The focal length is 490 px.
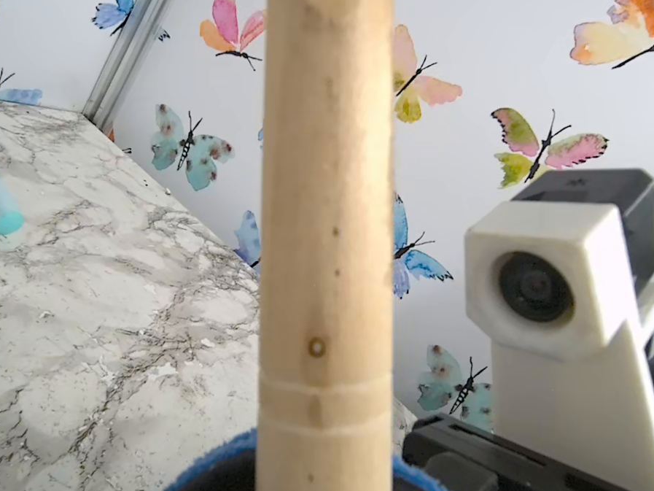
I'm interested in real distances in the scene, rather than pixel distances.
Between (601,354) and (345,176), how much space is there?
7.7 cm

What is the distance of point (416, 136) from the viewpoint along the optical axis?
2.207 feet

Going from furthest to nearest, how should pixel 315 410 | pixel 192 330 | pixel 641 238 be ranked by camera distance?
pixel 192 330 > pixel 641 238 > pixel 315 410

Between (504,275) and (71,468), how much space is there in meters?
0.29

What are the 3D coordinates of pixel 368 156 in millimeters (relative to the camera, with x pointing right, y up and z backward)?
(5, 11, -67)

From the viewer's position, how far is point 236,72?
2.383 ft

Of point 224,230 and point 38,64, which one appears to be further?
point 224,230

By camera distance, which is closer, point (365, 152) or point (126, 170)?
point (365, 152)

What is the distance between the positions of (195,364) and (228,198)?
0.36 m

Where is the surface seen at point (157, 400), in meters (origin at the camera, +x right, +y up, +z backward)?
(-0.133, -0.114, -0.376)

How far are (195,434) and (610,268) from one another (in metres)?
0.34

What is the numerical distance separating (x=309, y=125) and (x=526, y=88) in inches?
25.12

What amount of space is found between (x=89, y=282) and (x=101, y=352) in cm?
8.1

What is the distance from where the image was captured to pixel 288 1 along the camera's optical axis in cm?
6.6

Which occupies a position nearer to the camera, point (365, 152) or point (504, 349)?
point (365, 152)

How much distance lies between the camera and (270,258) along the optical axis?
0.07 metres

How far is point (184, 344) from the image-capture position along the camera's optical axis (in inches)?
17.84

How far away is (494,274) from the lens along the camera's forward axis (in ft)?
0.37

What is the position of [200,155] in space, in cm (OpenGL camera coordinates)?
(-19.9, 13.1, -76.2)

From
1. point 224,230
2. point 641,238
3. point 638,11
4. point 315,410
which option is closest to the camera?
point 315,410

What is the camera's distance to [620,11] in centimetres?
58.8

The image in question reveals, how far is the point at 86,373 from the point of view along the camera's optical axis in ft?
1.15

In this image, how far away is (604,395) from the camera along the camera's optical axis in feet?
0.37
